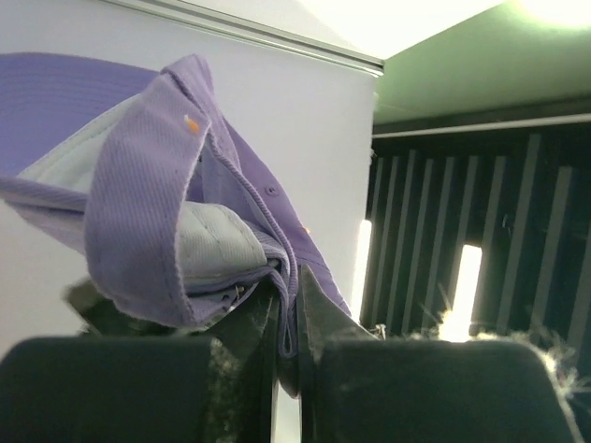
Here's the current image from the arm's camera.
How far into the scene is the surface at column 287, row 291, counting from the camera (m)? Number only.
0.110
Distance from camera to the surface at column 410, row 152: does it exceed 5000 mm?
No.
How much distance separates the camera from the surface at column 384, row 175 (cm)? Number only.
248.4
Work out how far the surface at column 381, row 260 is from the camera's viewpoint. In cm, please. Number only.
259.2
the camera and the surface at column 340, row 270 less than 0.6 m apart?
No.
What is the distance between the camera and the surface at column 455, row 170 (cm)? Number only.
198.4
